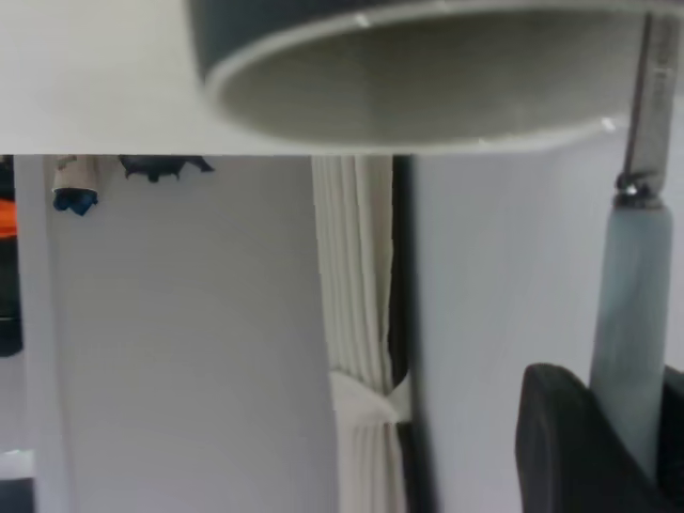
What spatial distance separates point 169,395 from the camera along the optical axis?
159.7cm

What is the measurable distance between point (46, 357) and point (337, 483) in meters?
0.76

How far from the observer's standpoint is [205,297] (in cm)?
160.0

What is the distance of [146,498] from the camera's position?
159.8 cm

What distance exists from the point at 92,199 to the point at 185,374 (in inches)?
18.54

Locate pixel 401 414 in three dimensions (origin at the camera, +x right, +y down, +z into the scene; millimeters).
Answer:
(8, 24, 105)

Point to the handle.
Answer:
[633, 310]

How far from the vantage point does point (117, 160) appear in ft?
5.12

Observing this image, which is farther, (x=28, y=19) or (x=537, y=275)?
(x=537, y=275)

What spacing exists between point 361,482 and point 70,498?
1715 millimetres

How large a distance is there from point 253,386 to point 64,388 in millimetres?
442

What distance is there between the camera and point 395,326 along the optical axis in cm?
133.9

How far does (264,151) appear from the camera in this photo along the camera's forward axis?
64.3 cm

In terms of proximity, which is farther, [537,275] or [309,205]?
[309,205]

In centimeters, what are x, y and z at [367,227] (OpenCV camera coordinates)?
(3.5, -7.3, 127.2)

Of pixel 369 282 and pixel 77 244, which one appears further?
pixel 77 244

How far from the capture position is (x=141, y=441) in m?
1.59

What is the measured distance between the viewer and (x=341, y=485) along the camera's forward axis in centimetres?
153.2
